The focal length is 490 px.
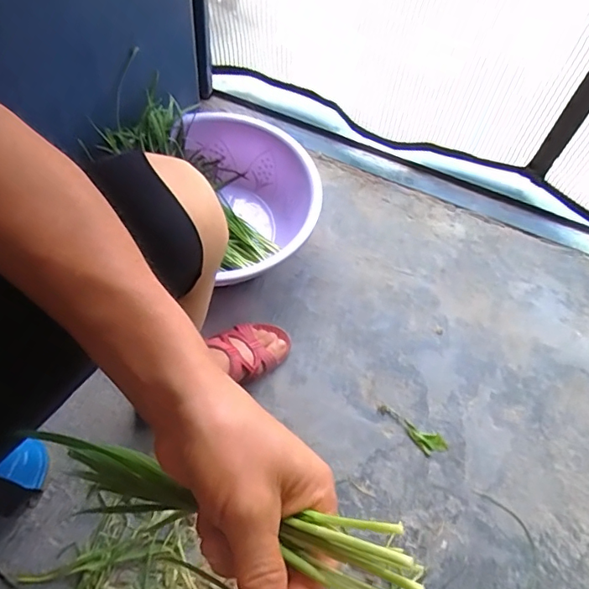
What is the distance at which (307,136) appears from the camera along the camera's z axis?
1075 mm

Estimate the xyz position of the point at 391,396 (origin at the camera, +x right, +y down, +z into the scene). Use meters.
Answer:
(0.147, 0.154, 0.740)

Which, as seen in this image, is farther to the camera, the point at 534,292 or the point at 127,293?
the point at 534,292

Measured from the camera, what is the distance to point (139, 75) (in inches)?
32.20

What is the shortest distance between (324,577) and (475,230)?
820mm

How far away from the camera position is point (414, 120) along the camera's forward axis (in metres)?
1.311

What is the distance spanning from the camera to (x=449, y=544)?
25.09 inches

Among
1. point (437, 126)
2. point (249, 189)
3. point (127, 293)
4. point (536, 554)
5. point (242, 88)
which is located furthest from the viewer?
point (437, 126)

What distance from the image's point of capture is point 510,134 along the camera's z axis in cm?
121.9

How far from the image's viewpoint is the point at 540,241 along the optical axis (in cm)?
92.9

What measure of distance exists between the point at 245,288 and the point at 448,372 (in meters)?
0.357

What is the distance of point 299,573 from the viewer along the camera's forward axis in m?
0.227

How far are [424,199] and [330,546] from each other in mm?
846

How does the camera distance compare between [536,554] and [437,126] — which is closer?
[536,554]

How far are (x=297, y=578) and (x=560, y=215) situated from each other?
36.59 inches

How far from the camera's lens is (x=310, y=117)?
107.1cm

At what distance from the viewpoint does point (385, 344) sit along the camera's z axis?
786mm

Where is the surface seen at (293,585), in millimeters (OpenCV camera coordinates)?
(-1, 135, 226)

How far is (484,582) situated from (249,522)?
0.550 meters

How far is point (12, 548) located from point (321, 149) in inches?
34.94

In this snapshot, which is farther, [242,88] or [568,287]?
[242,88]

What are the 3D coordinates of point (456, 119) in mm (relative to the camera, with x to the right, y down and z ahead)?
(409, -443, 1239)

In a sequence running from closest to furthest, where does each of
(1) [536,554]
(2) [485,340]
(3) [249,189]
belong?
1. (1) [536,554]
2. (2) [485,340]
3. (3) [249,189]
